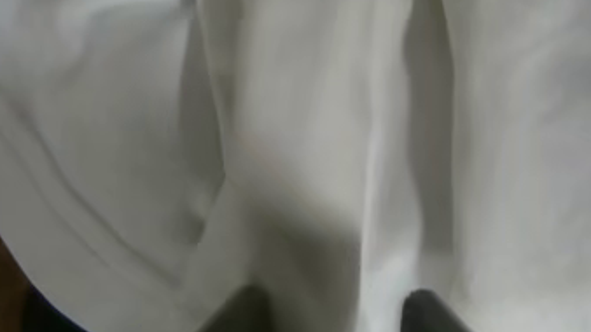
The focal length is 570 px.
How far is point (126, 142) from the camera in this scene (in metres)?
0.12

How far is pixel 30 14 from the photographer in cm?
11.7

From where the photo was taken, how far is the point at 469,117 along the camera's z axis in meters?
0.11

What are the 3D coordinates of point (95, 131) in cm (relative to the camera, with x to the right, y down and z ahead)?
(-4.1, -0.7, 11.8)

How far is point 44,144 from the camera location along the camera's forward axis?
0.12 metres

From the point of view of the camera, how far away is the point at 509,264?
0.11m

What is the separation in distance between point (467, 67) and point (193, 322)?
75mm

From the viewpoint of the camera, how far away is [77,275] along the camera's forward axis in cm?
12.4

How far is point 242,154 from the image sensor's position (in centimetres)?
11.0

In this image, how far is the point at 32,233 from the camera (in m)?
0.12

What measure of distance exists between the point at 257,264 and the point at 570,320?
0.06 metres

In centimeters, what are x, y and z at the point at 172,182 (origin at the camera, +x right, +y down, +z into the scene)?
(-2.5, 0.3, 11.7)

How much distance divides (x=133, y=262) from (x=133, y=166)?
2.0 centimetres

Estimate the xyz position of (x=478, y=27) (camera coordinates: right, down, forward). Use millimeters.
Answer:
(35, -27, 106)

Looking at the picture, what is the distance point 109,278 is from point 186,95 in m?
0.04

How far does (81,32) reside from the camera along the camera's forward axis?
0.382ft

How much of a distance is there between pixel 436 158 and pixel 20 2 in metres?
0.09
